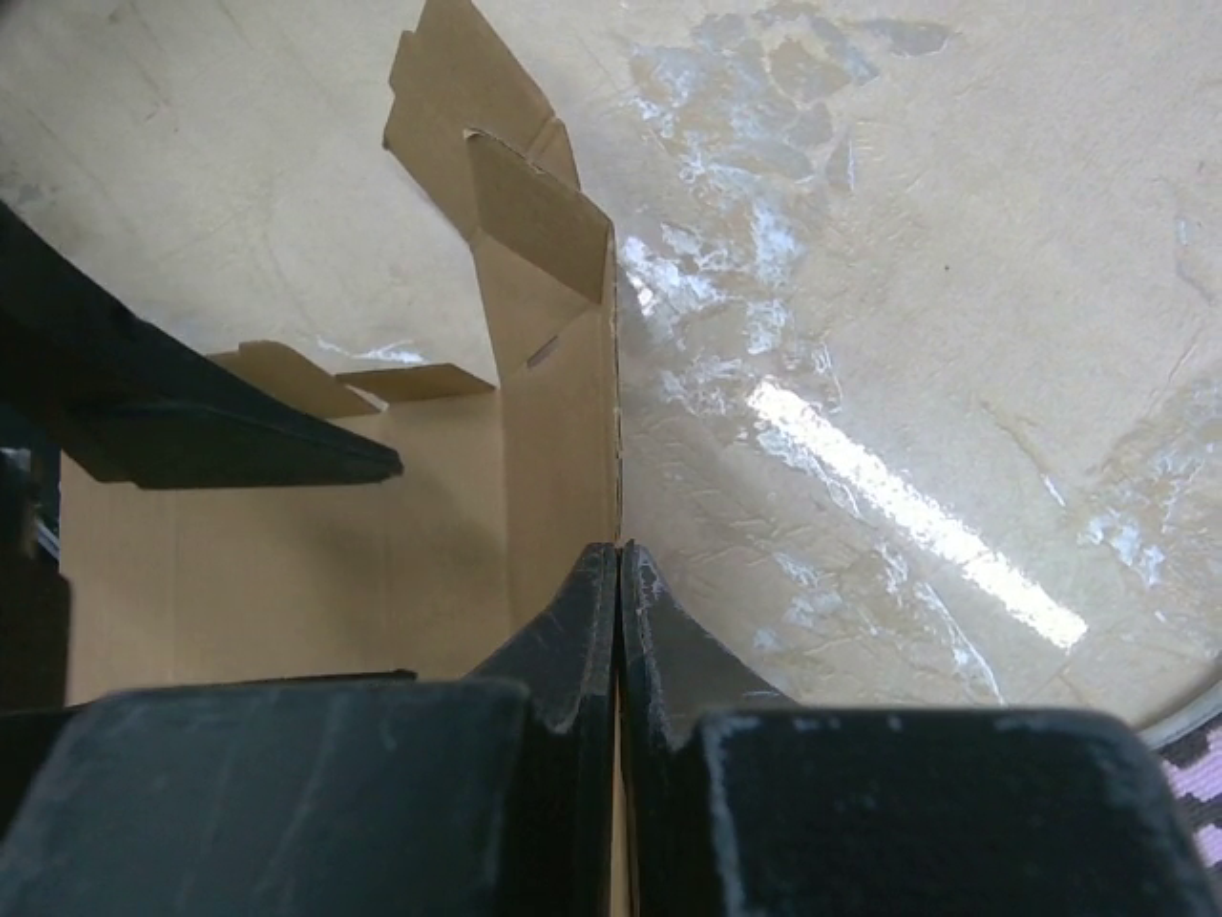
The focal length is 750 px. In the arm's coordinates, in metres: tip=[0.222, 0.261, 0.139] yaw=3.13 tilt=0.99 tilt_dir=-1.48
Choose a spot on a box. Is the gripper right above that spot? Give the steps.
Box: pixel (413, 572)
Spot straight below the gripper: (671, 557)
Gap right in the image ≈ -0.096 m
Gap up in the image ≈ -0.006 m
Image right, in the arm's axes = (cos(yaw), sin(yaw)) = (cos(3.13), sin(3.13)) = (-1.000, 0.012)
Image up, in the arm's axes = (-sin(yaw), cos(yaw)) = (-0.012, -1.000)
Move = gap right * image right + gap up * image up = -0.096 * (-1.000, 0.012) + (-0.006) * (-0.012, -1.000) = (0.096, 0.005) m
Target = tip + move = (0.222, 0.261) + (0.096, 0.005) = (0.318, 0.266) m
Length of the move = sqrt(0.096^2 + 0.005^2) = 0.096 m
Lined up (within 0.02 m)? 0.096 >= 0.02, so no
